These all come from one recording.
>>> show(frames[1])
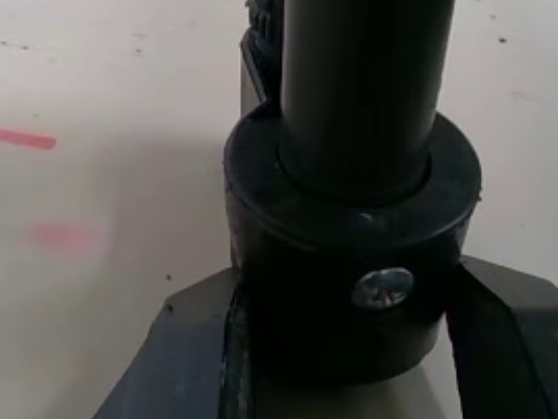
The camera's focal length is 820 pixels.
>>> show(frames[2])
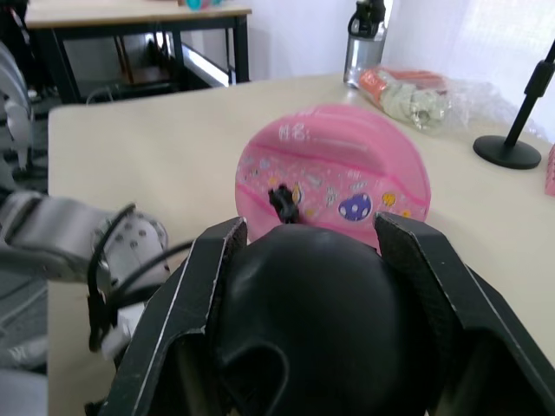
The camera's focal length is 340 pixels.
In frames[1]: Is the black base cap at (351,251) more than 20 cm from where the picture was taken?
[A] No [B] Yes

[A] No

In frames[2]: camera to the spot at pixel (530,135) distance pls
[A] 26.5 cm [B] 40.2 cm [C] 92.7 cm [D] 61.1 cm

[D] 61.1 cm

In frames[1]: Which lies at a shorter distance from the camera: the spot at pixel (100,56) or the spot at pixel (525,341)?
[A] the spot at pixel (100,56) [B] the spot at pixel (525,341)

[B] the spot at pixel (525,341)

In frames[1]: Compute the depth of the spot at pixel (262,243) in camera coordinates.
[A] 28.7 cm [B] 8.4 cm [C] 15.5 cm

[B] 8.4 cm

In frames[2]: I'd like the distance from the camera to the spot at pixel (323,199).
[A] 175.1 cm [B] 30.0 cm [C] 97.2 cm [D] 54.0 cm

[B] 30.0 cm

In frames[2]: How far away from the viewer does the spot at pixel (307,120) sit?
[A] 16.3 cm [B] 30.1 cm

[B] 30.1 cm

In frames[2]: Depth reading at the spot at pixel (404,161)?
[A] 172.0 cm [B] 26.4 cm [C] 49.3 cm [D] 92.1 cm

[B] 26.4 cm

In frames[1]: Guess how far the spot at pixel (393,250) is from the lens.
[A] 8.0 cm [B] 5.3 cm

[A] 8.0 cm

